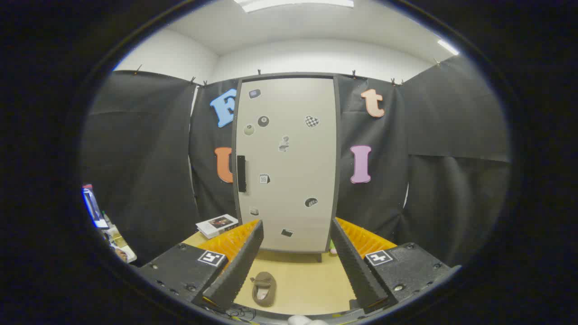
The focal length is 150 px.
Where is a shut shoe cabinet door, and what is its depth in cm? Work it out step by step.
Location: (289, 162)
Edge pixels: (233, 160), (339, 164)
Apparent size = √((339 - 233)² + (164 - 160)²) = 106 px
Physical size ≈ 33.3 cm
Depth = focal length · physical size / apparent size = 150 · 33.3 / 106 = 47.1 cm
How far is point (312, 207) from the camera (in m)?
0.441
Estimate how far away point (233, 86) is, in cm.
98.6
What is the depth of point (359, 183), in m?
0.996
